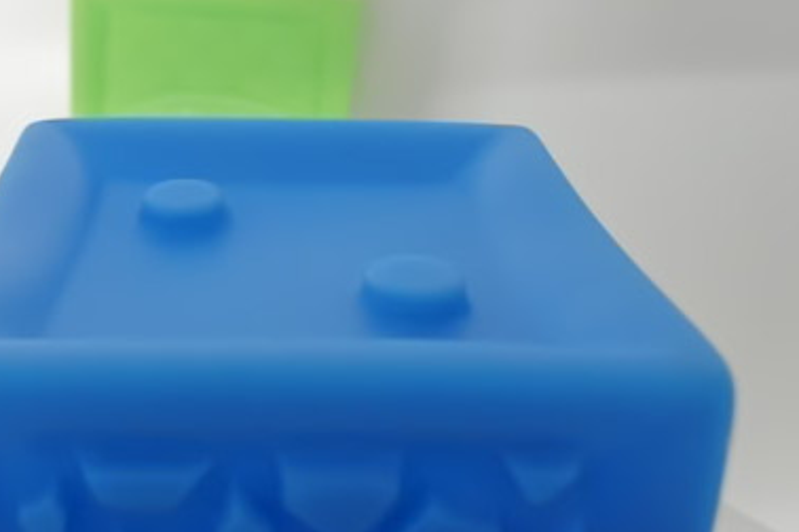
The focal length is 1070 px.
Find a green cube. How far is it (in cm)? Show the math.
Location: (187, 28)
Edge pixels: (72, 26), (357, 28)
Apparent size = √((357 - 72)² + (28 - 26)²) = 285 px
Real size ≈ 5.4 cm
Depth = focal length × real size / apparent size = 1070 × 5.4 / 285 = 20.3 cm
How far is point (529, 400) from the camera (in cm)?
7.1
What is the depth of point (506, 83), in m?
0.26
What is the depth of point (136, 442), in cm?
7.1
